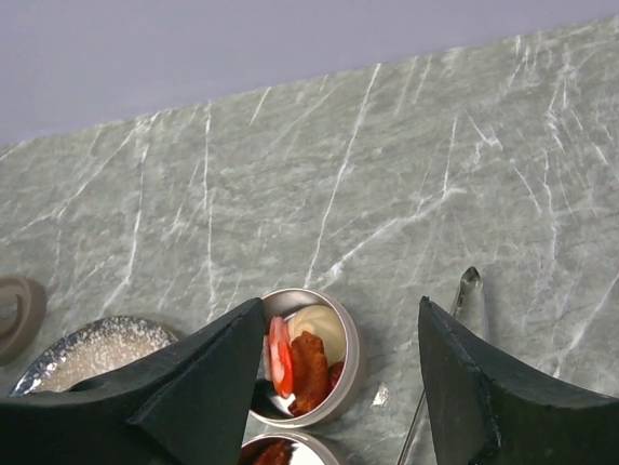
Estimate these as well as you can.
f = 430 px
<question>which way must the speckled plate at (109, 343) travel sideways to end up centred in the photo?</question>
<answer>Right</answer>
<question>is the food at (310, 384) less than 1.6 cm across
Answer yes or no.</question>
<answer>No</answer>
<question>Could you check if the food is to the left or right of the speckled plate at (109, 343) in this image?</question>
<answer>Right</answer>
